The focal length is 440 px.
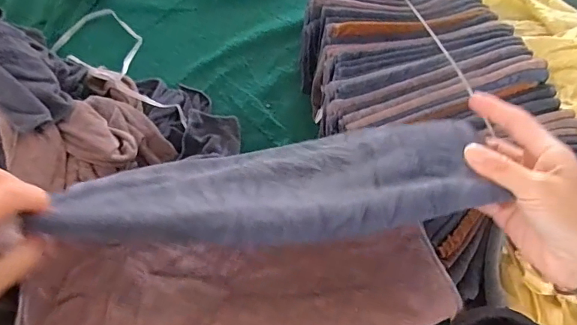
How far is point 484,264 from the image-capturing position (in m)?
0.629

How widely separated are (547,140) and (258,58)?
715 millimetres

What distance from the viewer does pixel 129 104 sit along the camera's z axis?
2.682 feet

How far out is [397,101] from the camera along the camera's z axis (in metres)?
0.696

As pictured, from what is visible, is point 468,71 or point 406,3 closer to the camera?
point 468,71

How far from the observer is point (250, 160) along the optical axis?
0.423m

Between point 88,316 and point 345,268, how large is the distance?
21.1 centimetres

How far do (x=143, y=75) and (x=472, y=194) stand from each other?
74.4 cm

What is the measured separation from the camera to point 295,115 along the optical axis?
0.885 m

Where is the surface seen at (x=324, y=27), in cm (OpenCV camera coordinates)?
(6.5, -24.5, 79.6)

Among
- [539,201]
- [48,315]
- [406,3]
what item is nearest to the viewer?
[539,201]

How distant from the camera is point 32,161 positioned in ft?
2.146

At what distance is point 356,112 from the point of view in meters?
0.694

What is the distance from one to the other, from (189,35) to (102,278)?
2.339ft

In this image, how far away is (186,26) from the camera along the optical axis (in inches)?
38.31

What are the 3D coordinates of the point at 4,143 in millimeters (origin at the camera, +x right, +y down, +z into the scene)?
(-413, -27, 640)

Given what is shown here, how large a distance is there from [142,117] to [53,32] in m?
0.350

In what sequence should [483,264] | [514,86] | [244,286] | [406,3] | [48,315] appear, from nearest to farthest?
[48,315] < [244,286] < [483,264] < [514,86] < [406,3]

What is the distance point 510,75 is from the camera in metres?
0.700

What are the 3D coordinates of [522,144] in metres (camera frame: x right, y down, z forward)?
(0.177, -0.014, 0.334)

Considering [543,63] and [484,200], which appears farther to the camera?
[543,63]

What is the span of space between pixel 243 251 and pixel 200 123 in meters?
0.512
